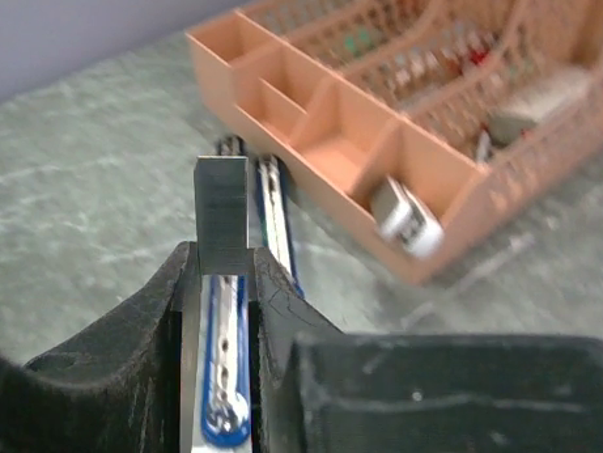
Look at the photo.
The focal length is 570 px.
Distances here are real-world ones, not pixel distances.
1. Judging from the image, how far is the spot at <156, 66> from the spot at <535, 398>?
The distance separating the spot at <156, 66> and the spot at <535, 398> is roughly 714 millimeters.
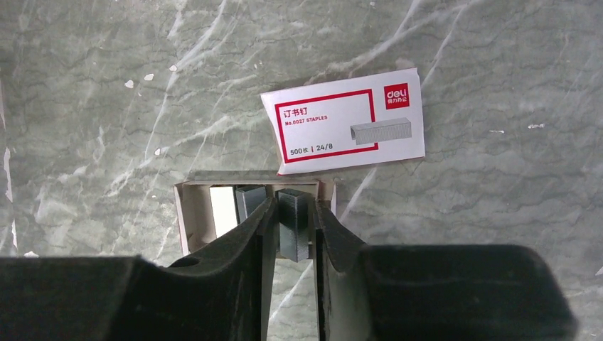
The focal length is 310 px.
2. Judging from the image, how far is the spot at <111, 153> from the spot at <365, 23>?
The distance separating the spot at <111, 153> and the spot at <365, 23> is roughly 142 millimeters.
